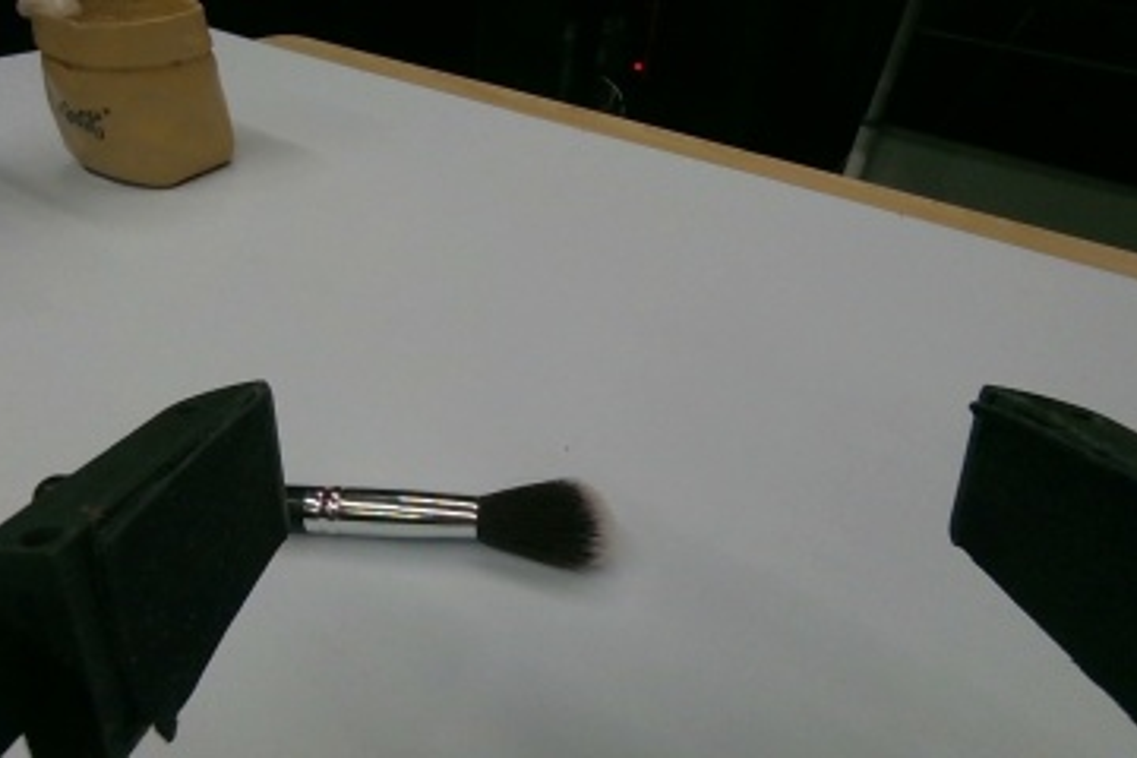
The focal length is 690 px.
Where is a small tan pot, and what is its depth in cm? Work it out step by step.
Location: (134, 93)
Endpoints: (51, 113), (217, 74)
Apparent span = sqrt((217 - 51)^2 + (113 - 74)^2) = 171 px
True span ≈ 8.1 cm
Depth = focal length * true span / apparent span = 690 * 8.1 / 171 = 32.7 cm
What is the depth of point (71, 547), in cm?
5.4
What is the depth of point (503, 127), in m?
0.44
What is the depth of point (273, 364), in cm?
23.9
